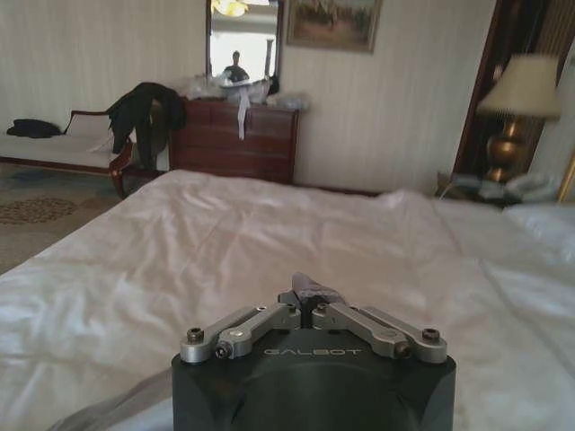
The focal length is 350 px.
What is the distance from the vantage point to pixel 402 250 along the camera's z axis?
3.836ft

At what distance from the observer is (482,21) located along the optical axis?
3.06 m

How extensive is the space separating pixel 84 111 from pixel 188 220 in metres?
3.17

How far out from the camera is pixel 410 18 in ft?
10.19

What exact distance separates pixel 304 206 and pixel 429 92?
2.50 m

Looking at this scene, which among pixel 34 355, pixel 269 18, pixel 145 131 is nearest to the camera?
pixel 34 355

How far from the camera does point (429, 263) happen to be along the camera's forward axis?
0.99 metres

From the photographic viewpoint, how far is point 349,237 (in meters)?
1.23

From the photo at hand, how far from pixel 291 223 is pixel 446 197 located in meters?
1.24

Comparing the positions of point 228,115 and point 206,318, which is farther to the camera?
point 228,115

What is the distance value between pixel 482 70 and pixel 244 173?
232.4cm

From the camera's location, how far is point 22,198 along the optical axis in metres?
2.97

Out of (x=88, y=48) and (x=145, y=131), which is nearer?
(x=145, y=131)

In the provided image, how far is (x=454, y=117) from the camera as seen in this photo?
11.034 feet

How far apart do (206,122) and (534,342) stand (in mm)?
2927

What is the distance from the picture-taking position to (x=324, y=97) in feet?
11.20

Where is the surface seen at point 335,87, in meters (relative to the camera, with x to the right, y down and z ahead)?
(0.503, -1.255, 3.372)

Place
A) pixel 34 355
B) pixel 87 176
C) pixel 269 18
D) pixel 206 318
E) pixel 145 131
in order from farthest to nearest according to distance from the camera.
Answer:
1. pixel 87 176
2. pixel 269 18
3. pixel 145 131
4. pixel 206 318
5. pixel 34 355

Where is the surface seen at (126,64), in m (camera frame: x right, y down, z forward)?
(-1.561, -1.533, 3.473)

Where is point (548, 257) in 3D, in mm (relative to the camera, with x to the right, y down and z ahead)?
(844, 125, 1108)

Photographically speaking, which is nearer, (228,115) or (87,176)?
(228,115)

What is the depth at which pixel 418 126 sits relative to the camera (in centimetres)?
342.8

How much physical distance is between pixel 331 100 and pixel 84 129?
2551mm
